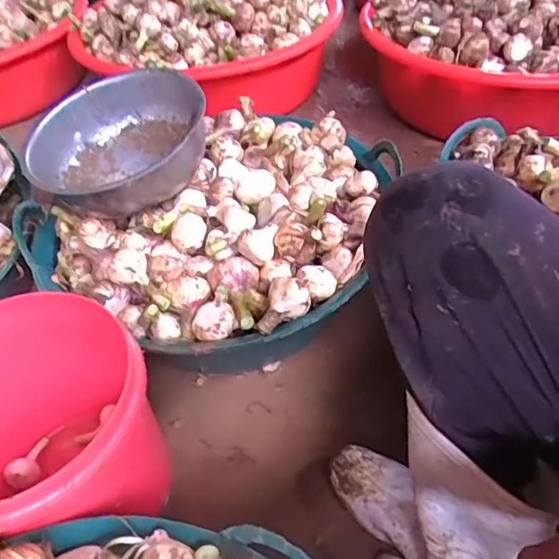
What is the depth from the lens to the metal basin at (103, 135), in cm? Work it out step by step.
Edges: (25, 144), (205, 142)
True span across the view ≈ 26.2 cm
Apparent span = √((205 − 25)² + (144 − 142)²) = 180 px
Focal length ≈ 520 px
Depth = focal length × true span ÷ apparent span = 520 × 26.2 ÷ 180 = 75.7 cm
